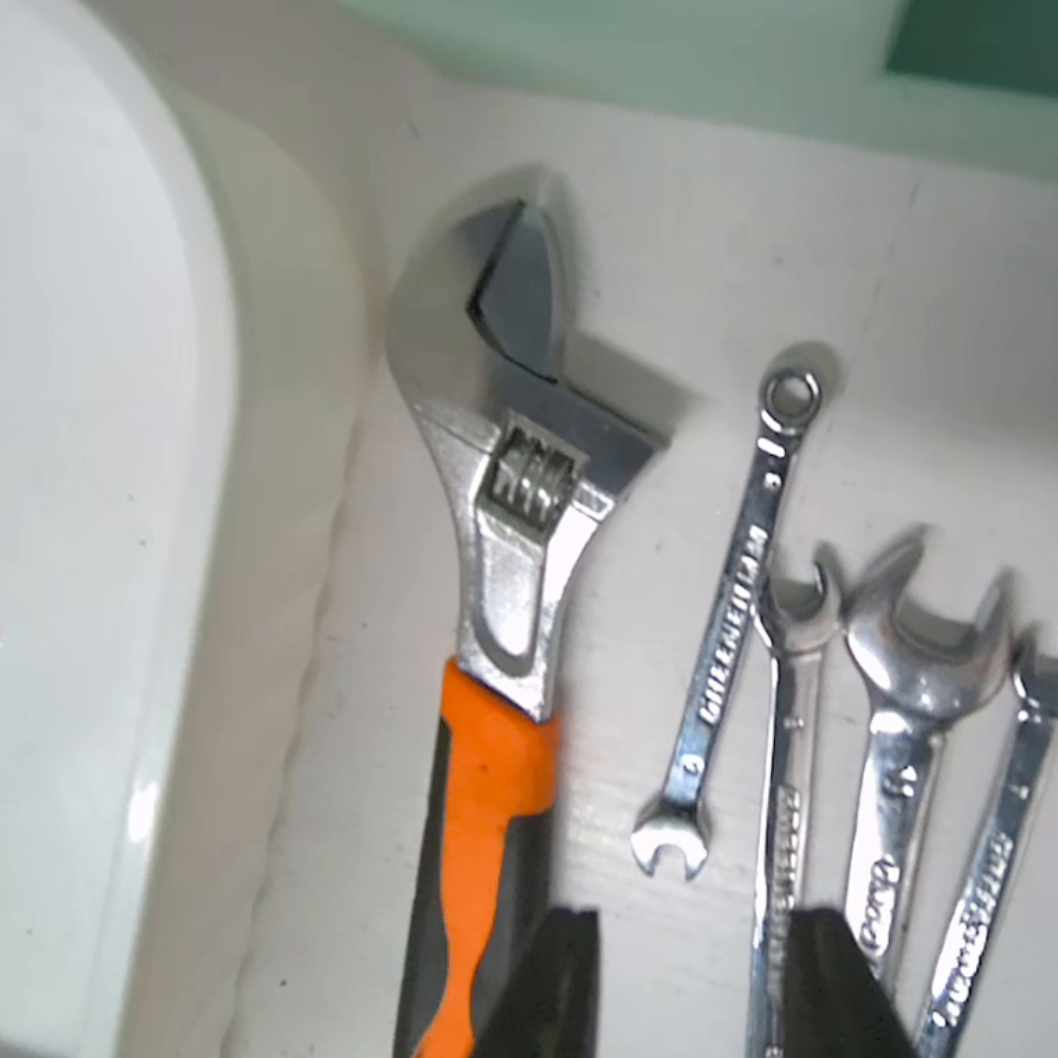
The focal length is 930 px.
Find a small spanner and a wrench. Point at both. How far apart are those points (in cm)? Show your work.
Small spanner: pixel (1047, 678), depth ≈ 17.2 cm
Wrench: pixel (789, 394), depth ≈ 17.2 cm
Gap in the image plane ≈ 6.8 cm
Depth gap = 17.2 − 17.2 = 0.0 cm
Distance = √(gap in the image plane² + depth gap²) = √(6.8² + 0.0²) = 6.8 cm
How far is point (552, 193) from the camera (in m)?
0.17
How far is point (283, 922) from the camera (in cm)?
19.7
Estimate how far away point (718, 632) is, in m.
0.18
